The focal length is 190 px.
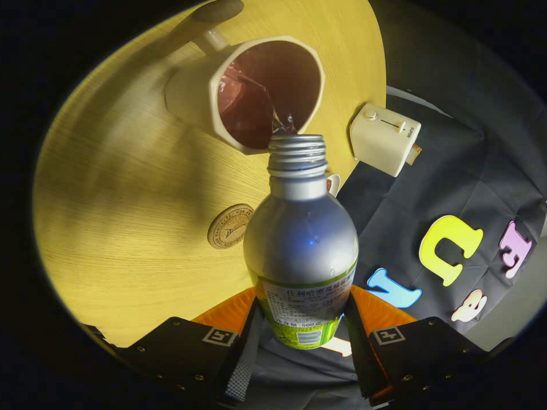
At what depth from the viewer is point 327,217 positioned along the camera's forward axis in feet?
0.259

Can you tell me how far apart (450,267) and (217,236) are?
872 mm

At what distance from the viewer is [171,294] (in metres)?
0.242

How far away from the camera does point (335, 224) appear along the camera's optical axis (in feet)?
0.260

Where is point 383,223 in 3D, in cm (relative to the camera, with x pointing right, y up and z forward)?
(42.5, -8.1, 63.1)

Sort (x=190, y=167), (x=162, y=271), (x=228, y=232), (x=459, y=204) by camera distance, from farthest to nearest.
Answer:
1. (x=459, y=204)
2. (x=228, y=232)
3. (x=162, y=271)
4. (x=190, y=167)

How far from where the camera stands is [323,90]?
0.264 m

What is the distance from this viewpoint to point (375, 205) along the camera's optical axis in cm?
65.3

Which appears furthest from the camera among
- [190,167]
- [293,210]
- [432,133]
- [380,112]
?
[432,133]

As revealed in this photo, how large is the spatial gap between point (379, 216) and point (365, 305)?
2.151 feet

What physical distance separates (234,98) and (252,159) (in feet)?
0.376

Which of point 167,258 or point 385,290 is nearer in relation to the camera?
point 167,258

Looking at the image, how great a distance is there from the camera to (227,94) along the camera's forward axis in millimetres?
139

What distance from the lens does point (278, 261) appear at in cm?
7.7

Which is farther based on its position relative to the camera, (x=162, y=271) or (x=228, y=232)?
(x=228, y=232)

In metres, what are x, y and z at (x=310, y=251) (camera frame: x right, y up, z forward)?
(0.015, -0.022, 0.074)

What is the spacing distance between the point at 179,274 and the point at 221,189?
16.2cm

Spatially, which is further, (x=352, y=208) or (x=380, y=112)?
(x=352, y=208)

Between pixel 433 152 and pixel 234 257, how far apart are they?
2.906 ft

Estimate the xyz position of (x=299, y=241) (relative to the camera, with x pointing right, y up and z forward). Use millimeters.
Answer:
(10, -17, 75)

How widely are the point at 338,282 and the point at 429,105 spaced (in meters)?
1.087

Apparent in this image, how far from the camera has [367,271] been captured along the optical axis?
63.1 centimetres

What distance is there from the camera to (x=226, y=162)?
0.222 meters
